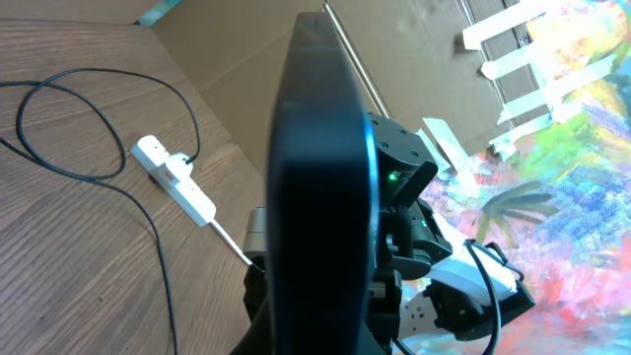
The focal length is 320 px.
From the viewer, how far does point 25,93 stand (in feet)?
1.529

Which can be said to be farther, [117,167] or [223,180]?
[223,180]

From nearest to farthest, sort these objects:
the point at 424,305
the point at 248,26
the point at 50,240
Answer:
the point at 50,240 < the point at 424,305 < the point at 248,26

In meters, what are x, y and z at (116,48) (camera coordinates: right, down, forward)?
(-0.444, -0.288, 0.706)

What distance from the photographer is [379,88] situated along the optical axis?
932mm

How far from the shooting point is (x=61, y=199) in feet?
1.428

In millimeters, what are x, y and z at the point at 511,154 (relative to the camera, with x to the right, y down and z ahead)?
(615, -75, 1006)

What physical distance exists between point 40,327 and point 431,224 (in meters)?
0.434

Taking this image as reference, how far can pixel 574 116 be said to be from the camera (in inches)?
37.31

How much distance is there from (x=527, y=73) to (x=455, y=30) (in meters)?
0.251

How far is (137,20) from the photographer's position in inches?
32.31

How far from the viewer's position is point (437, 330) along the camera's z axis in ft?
1.465

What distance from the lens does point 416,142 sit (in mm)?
254

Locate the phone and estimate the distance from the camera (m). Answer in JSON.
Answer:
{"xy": [320, 197], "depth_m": 0.041}

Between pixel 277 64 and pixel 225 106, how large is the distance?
0.202 meters

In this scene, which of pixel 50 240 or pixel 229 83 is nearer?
pixel 50 240

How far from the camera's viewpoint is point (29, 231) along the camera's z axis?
383 millimetres

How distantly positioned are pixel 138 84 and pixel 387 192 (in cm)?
68.4
